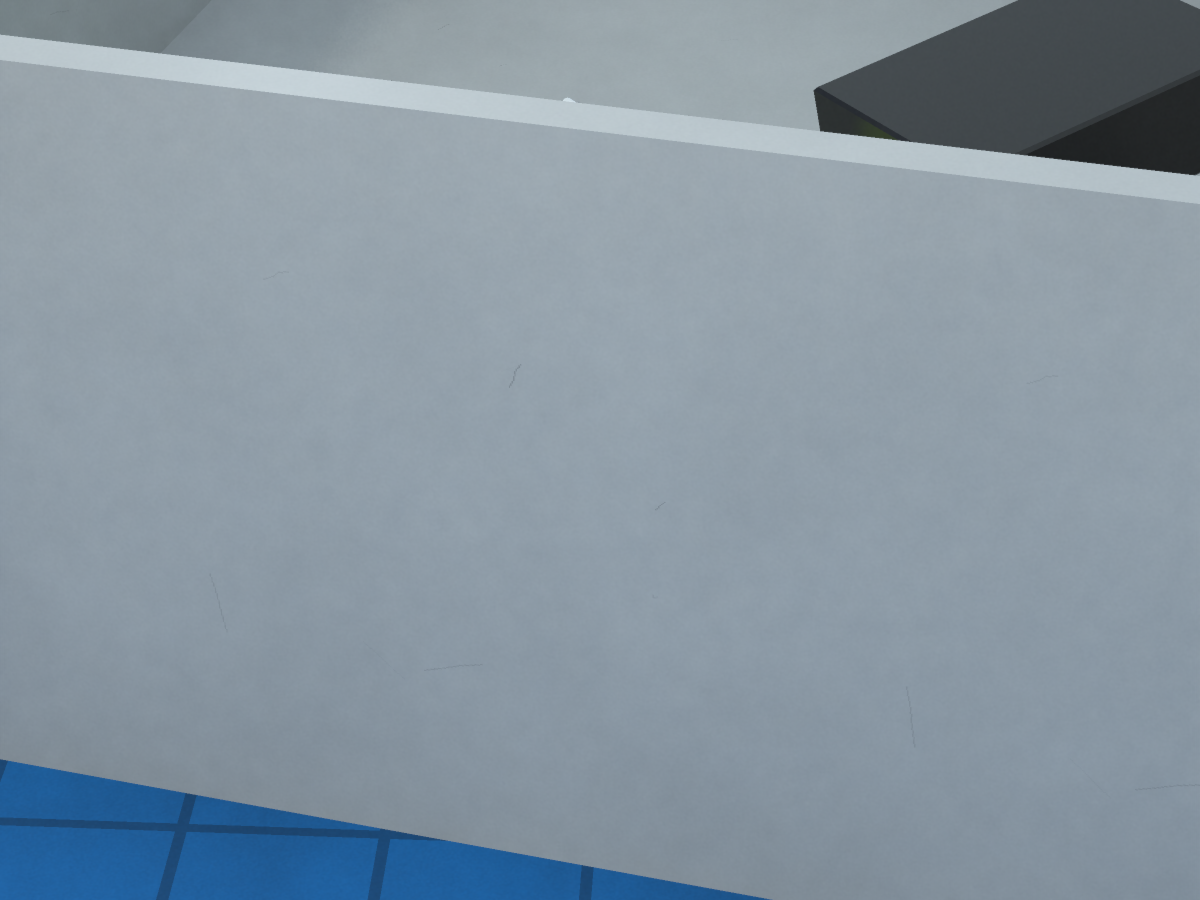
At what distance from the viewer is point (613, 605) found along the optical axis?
51.3 cm

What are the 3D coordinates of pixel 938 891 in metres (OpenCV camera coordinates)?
(0.068, 0.089, 0.530)

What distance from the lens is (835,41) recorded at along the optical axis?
88.9cm

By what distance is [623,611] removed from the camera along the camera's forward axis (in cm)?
51.3

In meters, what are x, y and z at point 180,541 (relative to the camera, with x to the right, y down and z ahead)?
(-0.085, 0.018, 0.533)

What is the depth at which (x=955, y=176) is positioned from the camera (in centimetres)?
44.5

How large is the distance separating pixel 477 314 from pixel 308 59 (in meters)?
0.41

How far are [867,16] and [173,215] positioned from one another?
0.46 m

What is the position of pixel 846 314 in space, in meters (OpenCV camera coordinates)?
(0.043, -0.024, 0.464)

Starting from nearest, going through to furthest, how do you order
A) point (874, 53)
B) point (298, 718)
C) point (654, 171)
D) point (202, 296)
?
point (654, 171)
point (202, 296)
point (298, 718)
point (874, 53)

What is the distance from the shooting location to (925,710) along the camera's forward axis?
1.662ft

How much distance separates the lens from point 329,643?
1.762 feet

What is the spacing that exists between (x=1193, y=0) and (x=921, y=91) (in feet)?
1.27

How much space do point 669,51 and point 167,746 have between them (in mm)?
391

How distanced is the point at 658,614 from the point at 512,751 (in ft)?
0.17

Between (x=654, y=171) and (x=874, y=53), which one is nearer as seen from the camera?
(x=654, y=171)

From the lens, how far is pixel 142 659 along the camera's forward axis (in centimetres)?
55.3

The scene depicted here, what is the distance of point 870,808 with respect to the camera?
0.52 meters

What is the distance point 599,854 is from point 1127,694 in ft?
0.39

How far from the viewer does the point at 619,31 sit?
0.90 meters

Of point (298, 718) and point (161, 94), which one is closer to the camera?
point (161, 94)

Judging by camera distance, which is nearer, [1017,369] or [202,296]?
[1017,369]

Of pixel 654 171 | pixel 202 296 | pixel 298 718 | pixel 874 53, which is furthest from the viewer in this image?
pixel 874 53
